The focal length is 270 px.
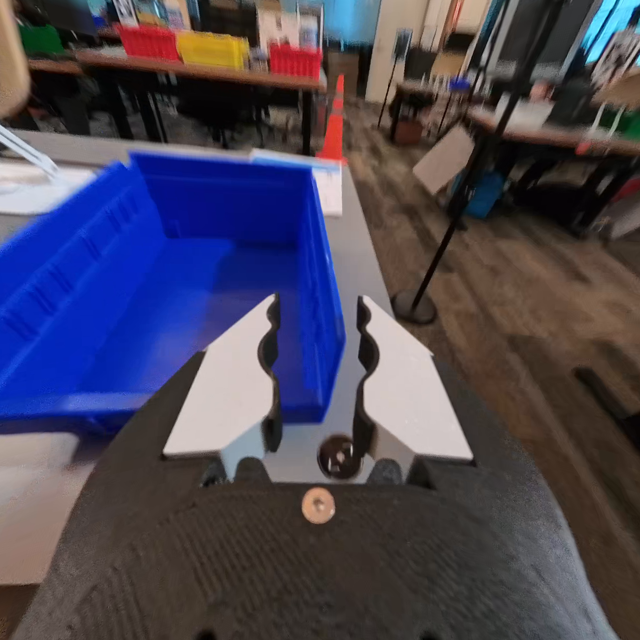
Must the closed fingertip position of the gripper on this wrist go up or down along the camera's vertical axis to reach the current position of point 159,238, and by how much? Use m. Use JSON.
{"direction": "up", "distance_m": 0.092}

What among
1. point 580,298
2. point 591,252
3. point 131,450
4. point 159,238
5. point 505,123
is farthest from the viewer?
point 591,252

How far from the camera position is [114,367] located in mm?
231

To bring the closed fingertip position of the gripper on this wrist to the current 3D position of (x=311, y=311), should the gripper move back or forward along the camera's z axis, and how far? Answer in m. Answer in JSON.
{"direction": "forward", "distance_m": 0.079}

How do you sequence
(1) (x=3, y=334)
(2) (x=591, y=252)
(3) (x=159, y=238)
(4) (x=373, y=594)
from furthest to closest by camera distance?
(2) (x=591, y=252) > (3) (x=159, y=238) > (1) (x=3, y=334) > (4) (x=373, y=594)

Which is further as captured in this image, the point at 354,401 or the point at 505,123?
the point at 505,123

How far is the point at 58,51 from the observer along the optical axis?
4.715 ft

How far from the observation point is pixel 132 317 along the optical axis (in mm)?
271

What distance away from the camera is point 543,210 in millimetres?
2488

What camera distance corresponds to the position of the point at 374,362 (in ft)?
0.31

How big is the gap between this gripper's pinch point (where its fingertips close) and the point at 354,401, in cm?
12.2

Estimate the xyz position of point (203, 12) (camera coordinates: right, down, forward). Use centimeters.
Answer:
(-80.2, -211.6, 184.8)

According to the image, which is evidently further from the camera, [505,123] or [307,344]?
[505,123]

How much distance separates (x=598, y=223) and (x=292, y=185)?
3193 millimetres

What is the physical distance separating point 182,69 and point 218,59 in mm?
204

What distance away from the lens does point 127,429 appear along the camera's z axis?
0.221 ft

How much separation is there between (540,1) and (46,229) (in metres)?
1.18

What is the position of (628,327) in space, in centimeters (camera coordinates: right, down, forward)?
(170.4, 4.1, 148.3)

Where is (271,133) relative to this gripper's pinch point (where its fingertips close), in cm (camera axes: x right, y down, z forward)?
(-62.1, -236.9, 328.5)

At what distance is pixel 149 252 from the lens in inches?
12.90

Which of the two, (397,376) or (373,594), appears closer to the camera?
(373,594)

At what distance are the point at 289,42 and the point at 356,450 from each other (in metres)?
2.28

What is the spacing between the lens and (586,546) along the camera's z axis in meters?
0.78

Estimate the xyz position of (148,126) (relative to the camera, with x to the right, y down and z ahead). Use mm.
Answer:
(-1128, -1275, 1769)

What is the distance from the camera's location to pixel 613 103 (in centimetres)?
167.6

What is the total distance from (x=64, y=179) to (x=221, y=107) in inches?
75.75
